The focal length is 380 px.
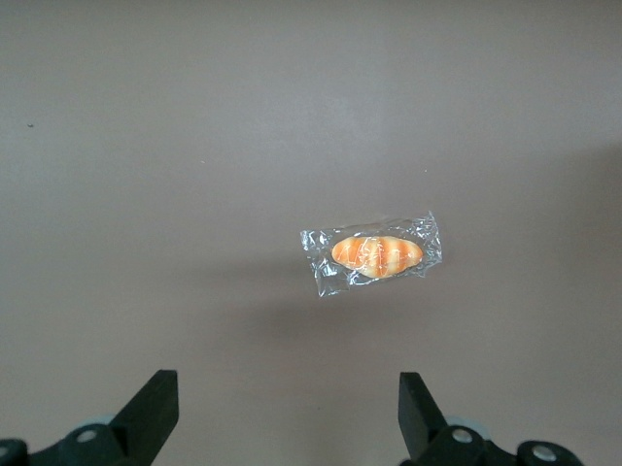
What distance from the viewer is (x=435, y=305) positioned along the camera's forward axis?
57.5 centimetres

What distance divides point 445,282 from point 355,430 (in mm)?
279

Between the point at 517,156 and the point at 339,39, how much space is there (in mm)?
307

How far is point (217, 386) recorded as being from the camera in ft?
1.946

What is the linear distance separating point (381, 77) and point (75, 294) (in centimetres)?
56.2

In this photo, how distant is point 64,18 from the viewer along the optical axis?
523mm

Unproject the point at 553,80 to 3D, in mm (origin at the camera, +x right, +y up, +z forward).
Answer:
(339, 224, 530)

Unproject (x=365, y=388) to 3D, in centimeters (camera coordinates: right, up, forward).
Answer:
(8.2, -23.7, 59.2)

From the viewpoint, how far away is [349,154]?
54.8cm

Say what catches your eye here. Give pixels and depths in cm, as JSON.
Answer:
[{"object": "roll", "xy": [378, 254], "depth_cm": 53.8}]

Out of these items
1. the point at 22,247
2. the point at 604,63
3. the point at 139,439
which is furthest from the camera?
the point at 22,247

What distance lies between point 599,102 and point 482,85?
168mm

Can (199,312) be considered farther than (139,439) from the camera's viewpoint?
Yes

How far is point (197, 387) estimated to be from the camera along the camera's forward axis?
594mm

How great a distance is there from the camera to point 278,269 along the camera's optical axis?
568mm

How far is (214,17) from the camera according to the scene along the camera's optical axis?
0.521m

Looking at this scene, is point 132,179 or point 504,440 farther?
point 504,440

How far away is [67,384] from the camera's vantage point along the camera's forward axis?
1.955ft
